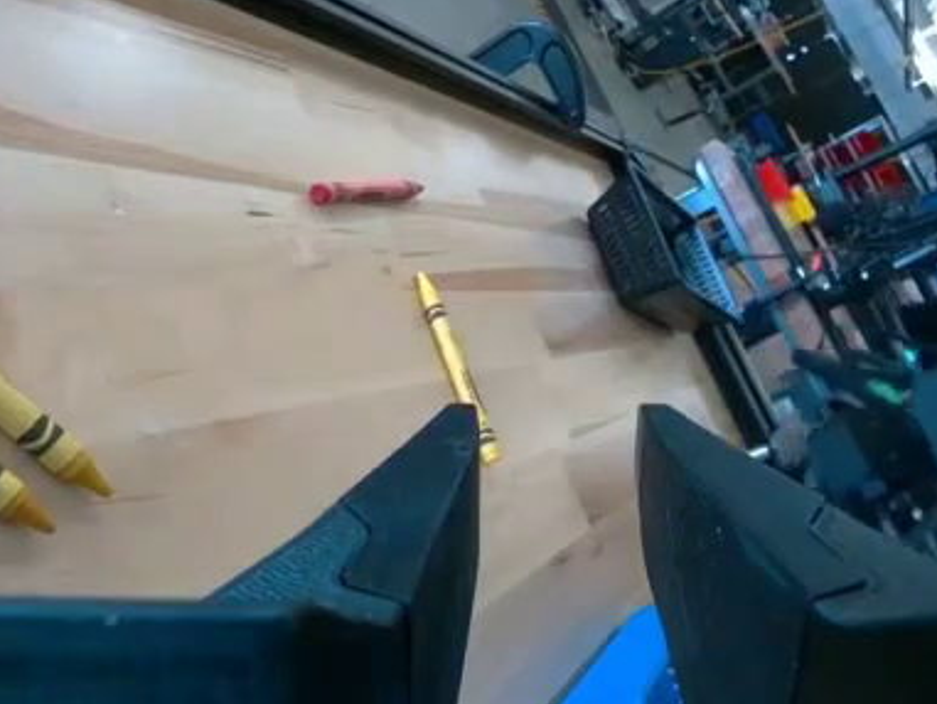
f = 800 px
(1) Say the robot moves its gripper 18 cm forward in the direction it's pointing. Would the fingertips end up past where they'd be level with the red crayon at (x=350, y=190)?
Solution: no
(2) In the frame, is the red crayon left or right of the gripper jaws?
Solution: left
